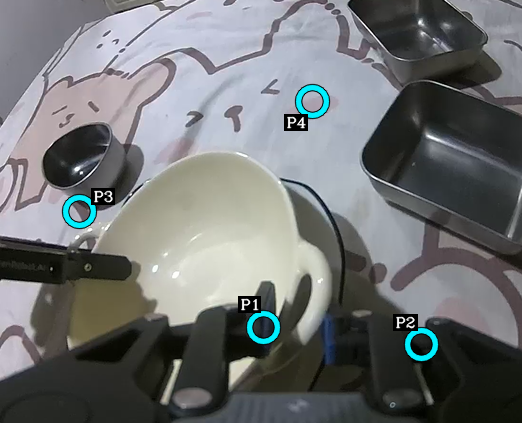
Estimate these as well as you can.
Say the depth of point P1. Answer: 3.9 inches
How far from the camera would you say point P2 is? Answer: 3.1 inches
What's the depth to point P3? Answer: 14.0 inches
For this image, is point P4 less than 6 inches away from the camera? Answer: no
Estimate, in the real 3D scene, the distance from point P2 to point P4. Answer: 11.3 inches
